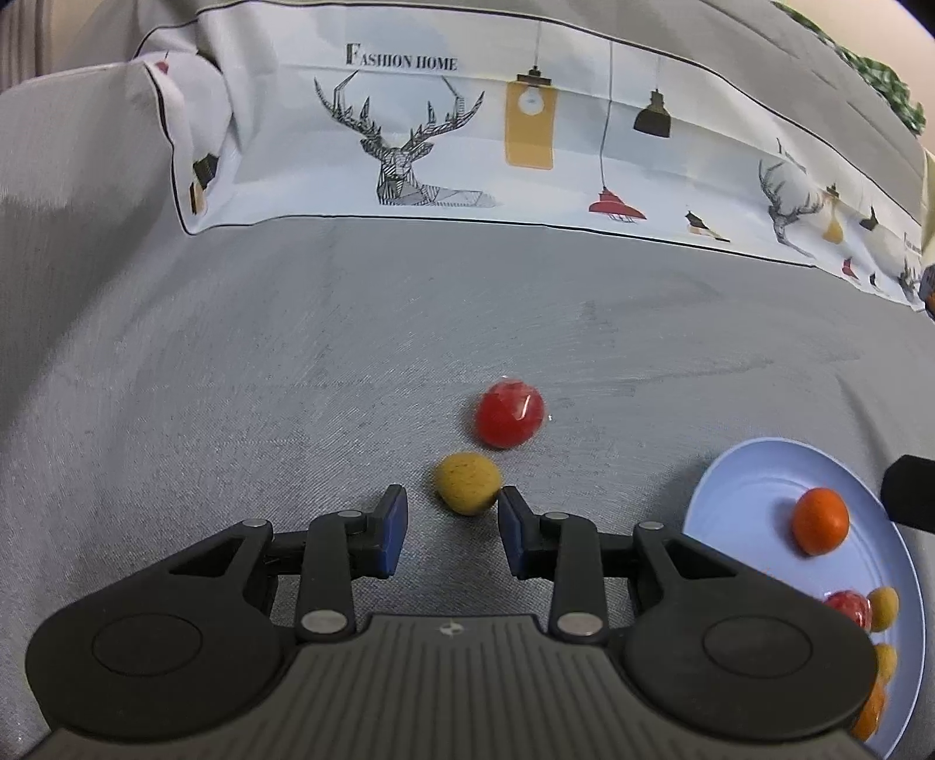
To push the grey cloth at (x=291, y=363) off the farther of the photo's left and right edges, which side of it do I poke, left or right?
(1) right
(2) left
2
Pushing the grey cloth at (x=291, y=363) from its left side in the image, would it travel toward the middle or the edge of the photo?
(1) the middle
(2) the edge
1
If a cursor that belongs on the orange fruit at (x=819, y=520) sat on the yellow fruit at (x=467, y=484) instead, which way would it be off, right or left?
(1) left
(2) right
1
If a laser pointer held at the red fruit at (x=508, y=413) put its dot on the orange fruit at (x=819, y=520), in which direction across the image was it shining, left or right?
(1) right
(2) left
1
